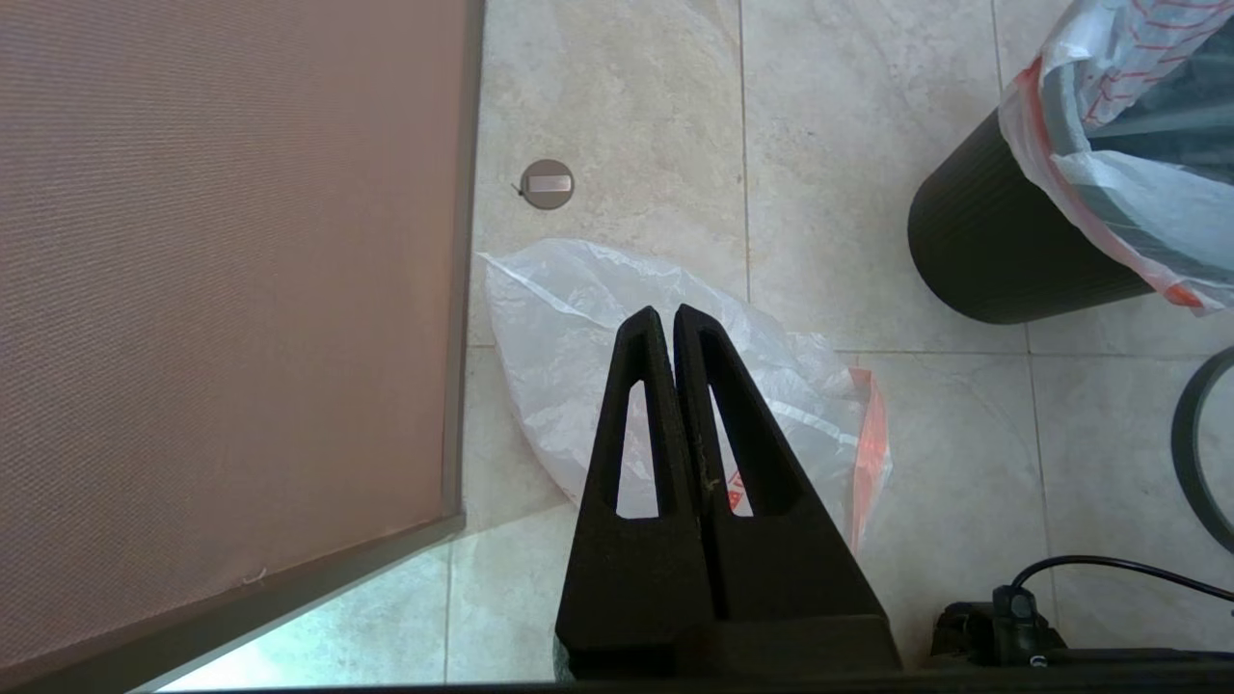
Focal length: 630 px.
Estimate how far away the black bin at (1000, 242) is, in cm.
61.3
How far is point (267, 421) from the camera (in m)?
0.31
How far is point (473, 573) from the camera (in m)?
0.62
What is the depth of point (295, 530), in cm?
34.3
